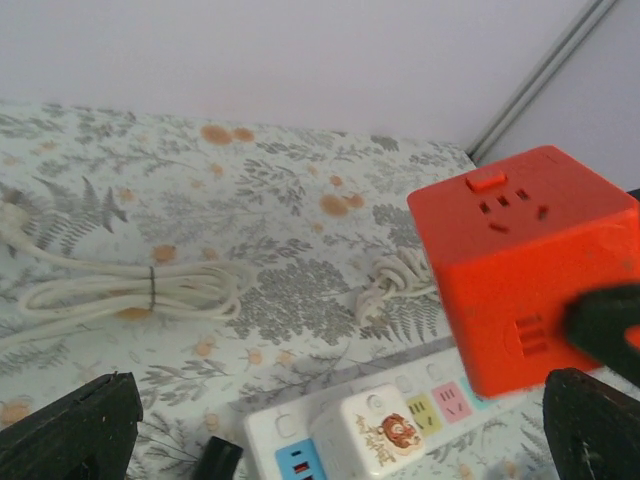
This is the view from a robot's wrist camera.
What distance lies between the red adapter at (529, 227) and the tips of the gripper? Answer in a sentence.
The red adapter at (529, 227) is located 7.3 cm from the end effector's fingertips.

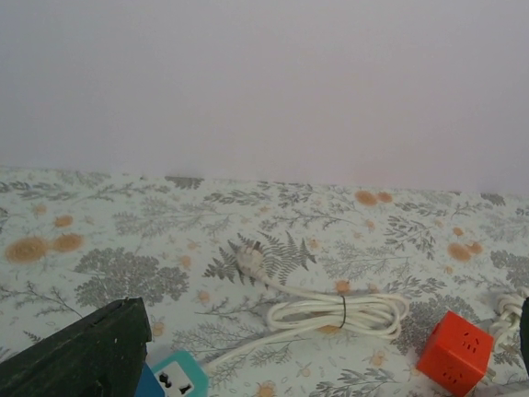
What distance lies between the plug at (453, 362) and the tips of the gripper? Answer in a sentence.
The plug at (453, 362) is located 40.6 cm from the end effector's fingertips.

